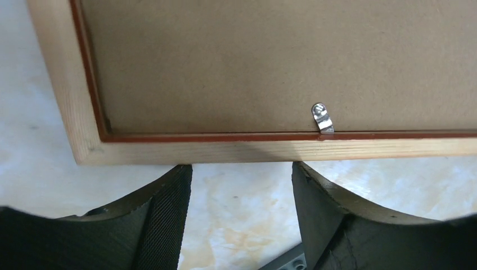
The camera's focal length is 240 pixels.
[request] How far ahead along the tool axis is the small clip from the TCP? Roughly is fine.
[reply] Approximately 23 millimeters
[request] What's the left-right separation from the fingertips to the small clip? Roughly is fine.
[reply] Right 45 millimeters
